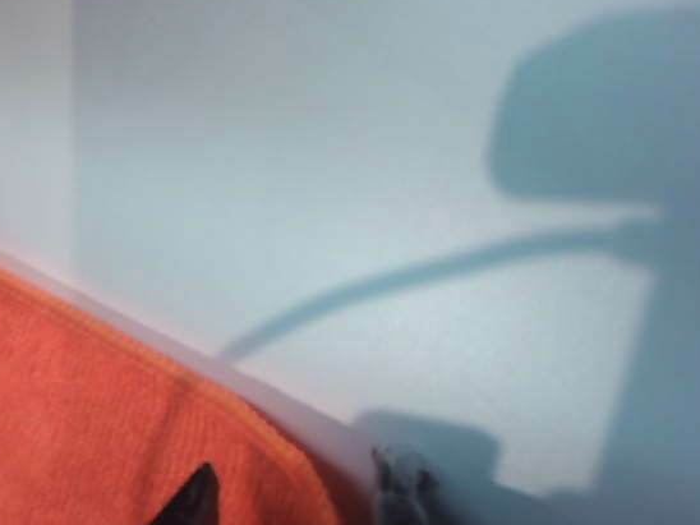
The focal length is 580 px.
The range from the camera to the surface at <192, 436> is 12.0 centimeters.
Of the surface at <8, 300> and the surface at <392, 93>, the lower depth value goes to the surface at <392, 93>.
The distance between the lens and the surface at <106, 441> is 13.0 centimeters.
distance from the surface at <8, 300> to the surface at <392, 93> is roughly 10.4 centimeters
